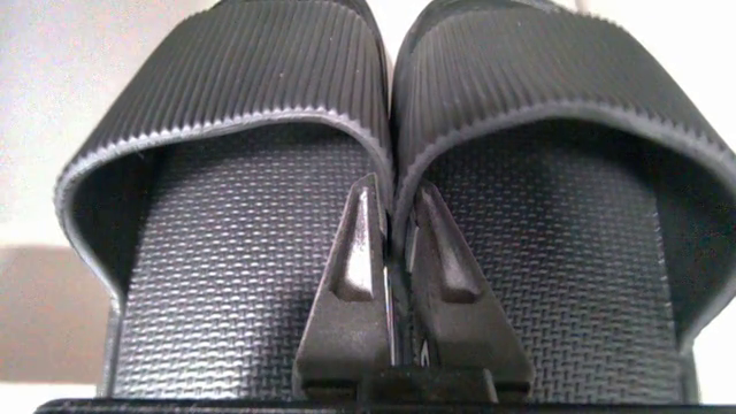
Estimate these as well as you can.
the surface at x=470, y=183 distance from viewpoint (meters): 0.14
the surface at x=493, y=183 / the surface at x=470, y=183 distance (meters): 0.01
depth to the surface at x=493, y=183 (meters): 0.14
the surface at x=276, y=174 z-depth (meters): 0.13
